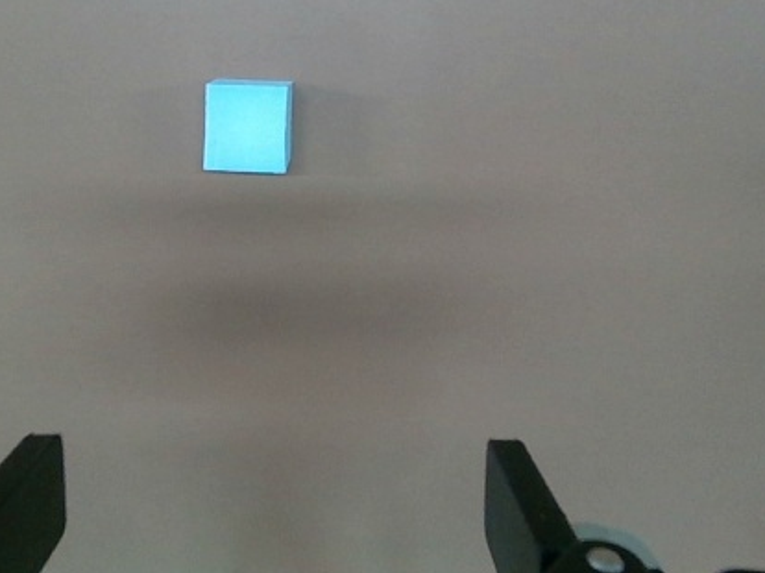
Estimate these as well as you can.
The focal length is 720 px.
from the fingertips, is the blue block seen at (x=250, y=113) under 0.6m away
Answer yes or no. yes
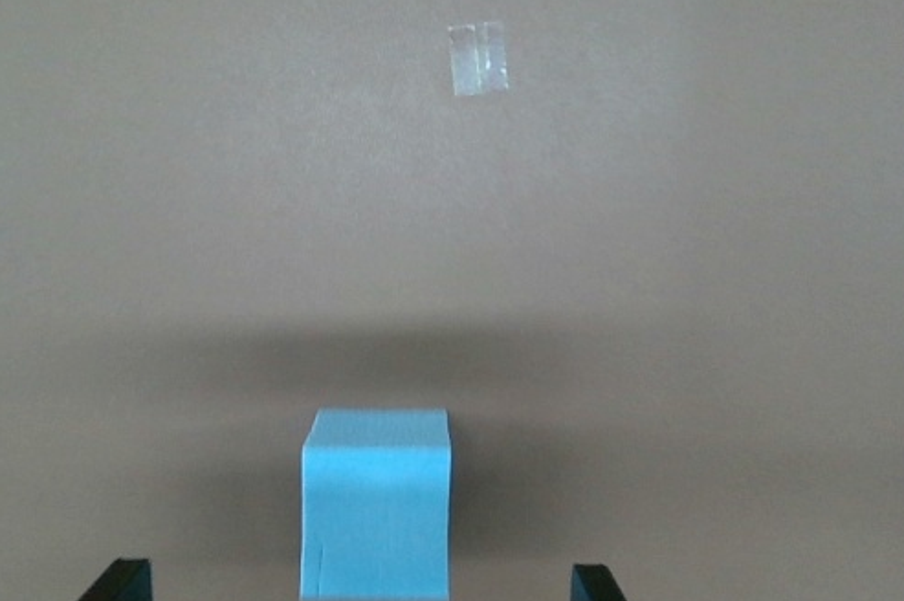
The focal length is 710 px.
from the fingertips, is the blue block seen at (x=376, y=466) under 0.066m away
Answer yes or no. no
